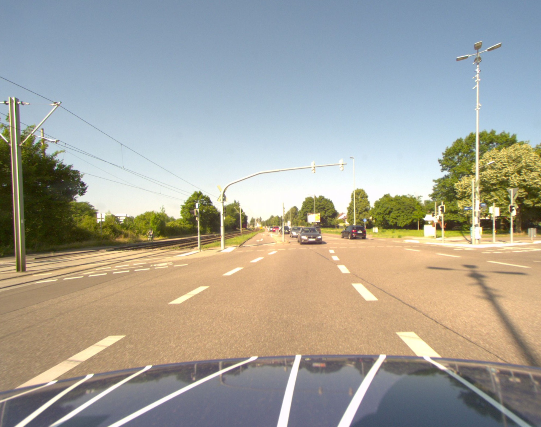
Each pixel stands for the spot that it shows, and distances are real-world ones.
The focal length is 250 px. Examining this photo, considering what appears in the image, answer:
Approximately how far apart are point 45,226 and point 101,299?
2408 cm

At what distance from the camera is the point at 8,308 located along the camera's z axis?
258 inches

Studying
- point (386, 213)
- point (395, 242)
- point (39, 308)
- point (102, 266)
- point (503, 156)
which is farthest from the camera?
point (386, 213)

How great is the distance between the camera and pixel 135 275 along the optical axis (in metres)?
10.0

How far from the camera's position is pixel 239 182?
749 inches

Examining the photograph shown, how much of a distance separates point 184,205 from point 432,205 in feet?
190

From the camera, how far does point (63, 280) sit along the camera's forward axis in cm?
993

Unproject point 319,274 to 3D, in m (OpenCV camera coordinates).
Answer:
(1.70, 2.08, 8.17)

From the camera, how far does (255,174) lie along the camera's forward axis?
19.0 metres

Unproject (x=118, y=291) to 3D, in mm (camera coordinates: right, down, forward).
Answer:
(-4183, 2215, 7391)

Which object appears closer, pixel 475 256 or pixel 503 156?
pixel 475 256

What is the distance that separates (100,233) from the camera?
32.5 metres

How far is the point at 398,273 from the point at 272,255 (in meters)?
7.49

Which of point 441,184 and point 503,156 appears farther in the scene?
point 441,184

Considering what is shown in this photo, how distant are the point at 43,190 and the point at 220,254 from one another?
1763cm

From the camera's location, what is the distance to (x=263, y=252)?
16107mm

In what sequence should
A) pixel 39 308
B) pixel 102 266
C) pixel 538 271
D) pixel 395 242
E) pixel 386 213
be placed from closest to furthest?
pixel 39 308 < pixel 538 271 < pixel 102 266 < pixel 395 242 < pixel 386 213

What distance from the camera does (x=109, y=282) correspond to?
8.97 meters

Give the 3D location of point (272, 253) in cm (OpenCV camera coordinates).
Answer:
(24, 244, 1502)

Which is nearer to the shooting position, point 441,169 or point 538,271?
point 538,271

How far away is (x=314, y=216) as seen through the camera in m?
72.5

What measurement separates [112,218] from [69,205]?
20.5 ft

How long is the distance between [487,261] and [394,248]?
640 centimetres
